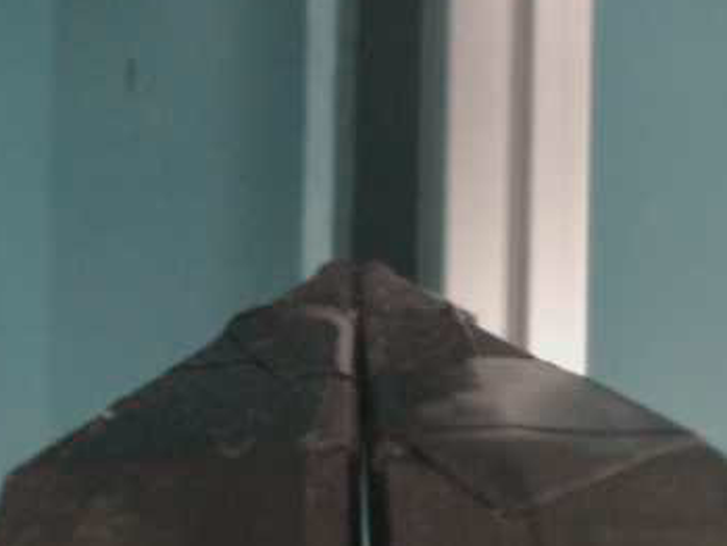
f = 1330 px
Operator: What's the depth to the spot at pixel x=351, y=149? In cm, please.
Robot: 33.2 cm
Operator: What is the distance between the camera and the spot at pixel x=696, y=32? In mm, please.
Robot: 338 mm
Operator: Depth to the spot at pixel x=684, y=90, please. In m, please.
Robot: 0.338 m
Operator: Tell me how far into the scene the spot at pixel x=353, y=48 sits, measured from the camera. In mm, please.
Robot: 331 mm
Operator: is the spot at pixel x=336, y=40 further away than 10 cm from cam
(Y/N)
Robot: Y
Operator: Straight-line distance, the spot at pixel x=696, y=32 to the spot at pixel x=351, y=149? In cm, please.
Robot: 9.4 cm
